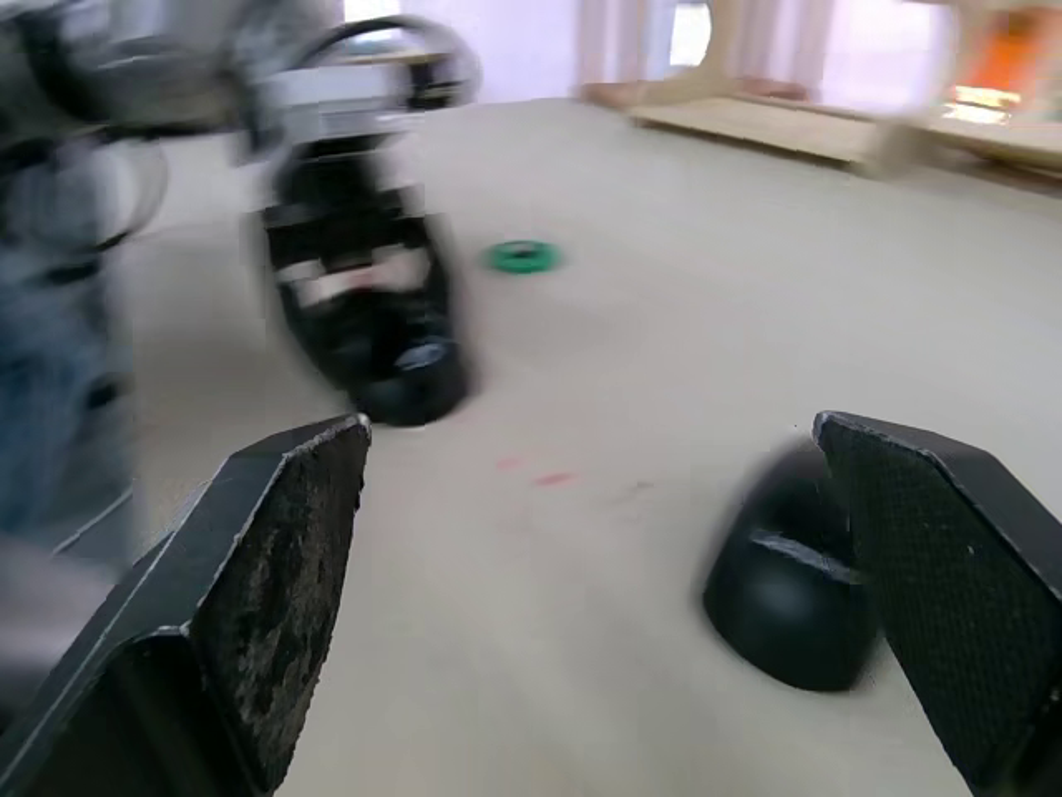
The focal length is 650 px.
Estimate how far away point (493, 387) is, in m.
0.29
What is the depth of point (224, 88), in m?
0.30
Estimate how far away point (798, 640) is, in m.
0.17
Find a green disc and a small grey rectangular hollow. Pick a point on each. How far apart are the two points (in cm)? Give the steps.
Green disc: at (515, 256), depth ≈ 41.7 cm
Small grey rectangular hollow: at (226, 585), depth ≈ 5.9 cm
Gap across the image ≈ 10.6 cm
Depth gap = 41.7 - 5.9 = 35.8 cm
Total distance = √(gap across the image² + depth gap²) = √(10.6² + 35.8²) = 37.3 cm
